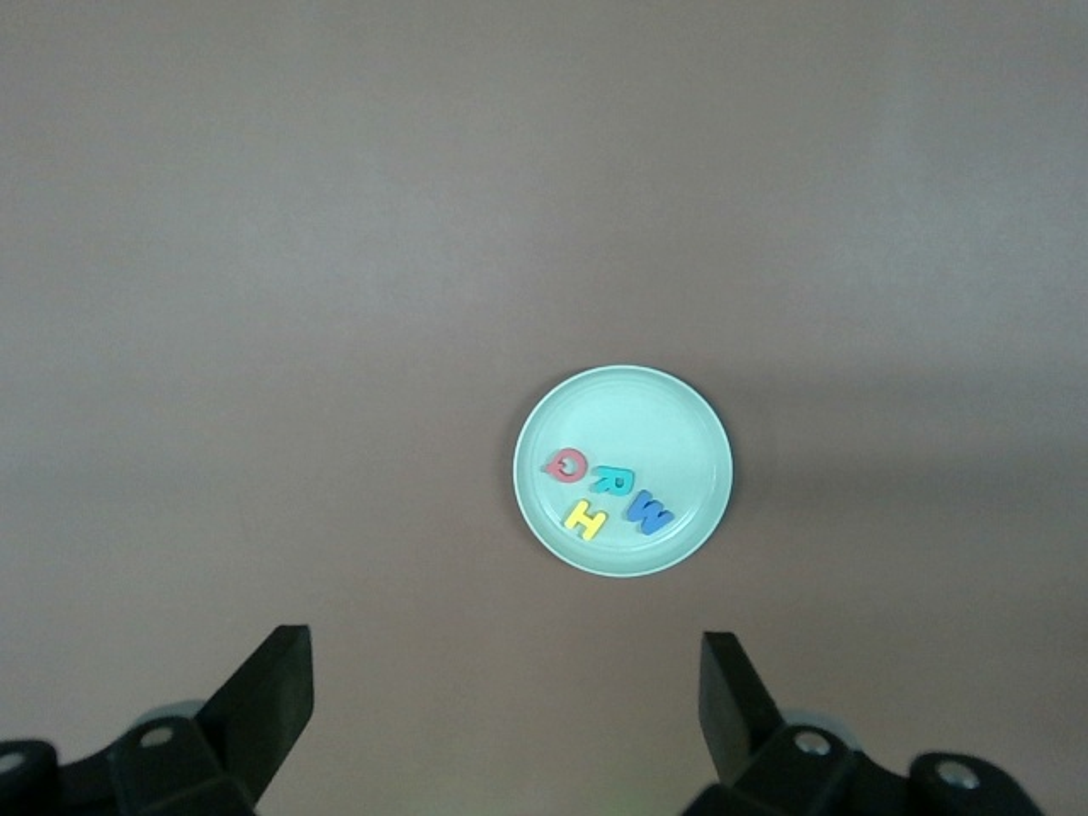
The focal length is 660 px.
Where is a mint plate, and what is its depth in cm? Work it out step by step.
Position in the image: (629, 408)
Edge pixels: (514, 471), (733, 471)
Size in pixels = 733 − 514 = 219 px
True size ≈ 20.0 cm
Distance from the camera = focal length × true size / size in pixels = 660 × 20.0 / 219 = 60.3 cm
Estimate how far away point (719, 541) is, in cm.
63.3
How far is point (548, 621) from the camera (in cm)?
65.6
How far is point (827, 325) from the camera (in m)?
0.596
